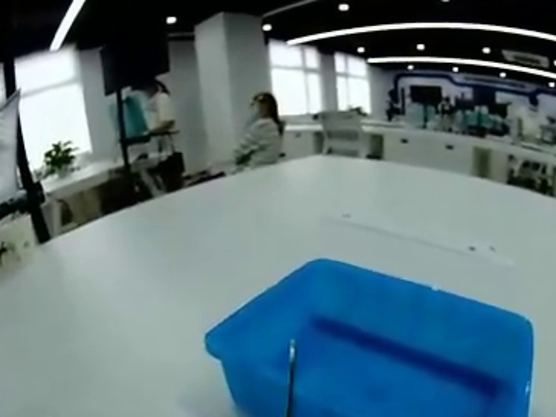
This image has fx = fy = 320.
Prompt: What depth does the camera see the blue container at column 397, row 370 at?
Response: 18.5 cm

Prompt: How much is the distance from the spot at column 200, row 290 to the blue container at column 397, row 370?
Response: 20.7 cm

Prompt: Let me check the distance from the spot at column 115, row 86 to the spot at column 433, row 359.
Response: 196.1 cm

